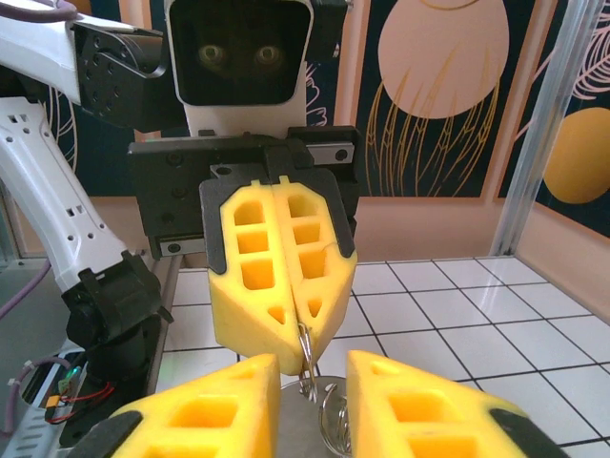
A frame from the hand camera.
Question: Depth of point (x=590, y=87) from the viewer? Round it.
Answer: 68 cm.

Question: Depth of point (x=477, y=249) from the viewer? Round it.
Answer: 88 cm.

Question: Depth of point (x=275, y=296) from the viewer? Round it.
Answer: 12 cm.

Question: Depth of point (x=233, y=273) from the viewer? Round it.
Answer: 12 cm.

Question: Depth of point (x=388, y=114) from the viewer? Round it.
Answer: 71 cm.

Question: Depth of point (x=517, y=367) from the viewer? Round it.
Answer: 51 cm.

